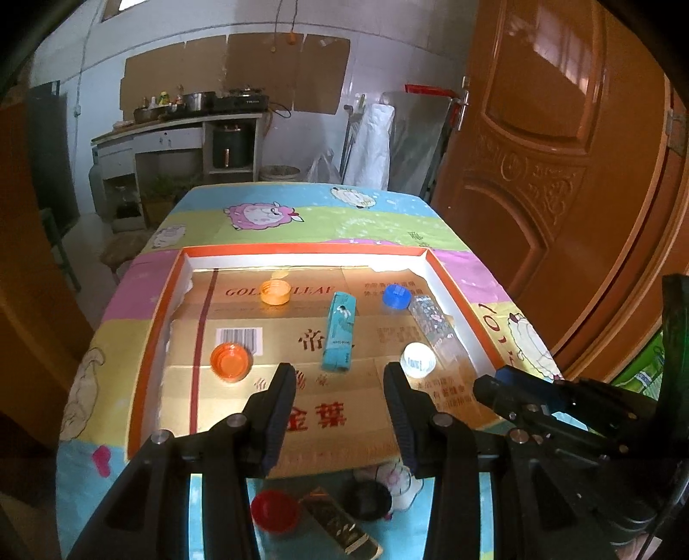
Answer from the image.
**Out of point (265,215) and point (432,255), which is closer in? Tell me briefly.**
Point (432,255), it seems.

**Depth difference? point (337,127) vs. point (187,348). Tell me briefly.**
147.7 cm farther.

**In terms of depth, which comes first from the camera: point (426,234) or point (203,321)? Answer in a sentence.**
That's point (203,321).

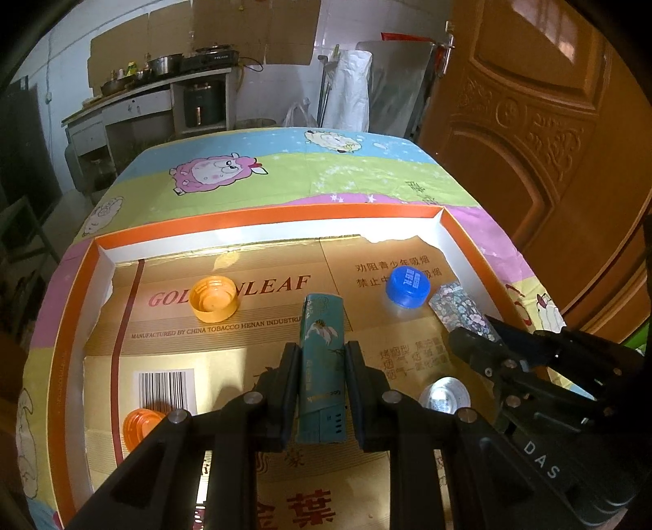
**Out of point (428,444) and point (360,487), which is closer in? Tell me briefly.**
Point (428,444), it seems.

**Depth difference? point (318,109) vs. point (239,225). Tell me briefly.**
128.7 cm farther.

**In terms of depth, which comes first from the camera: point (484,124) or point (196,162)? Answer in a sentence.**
That's point (196,162).

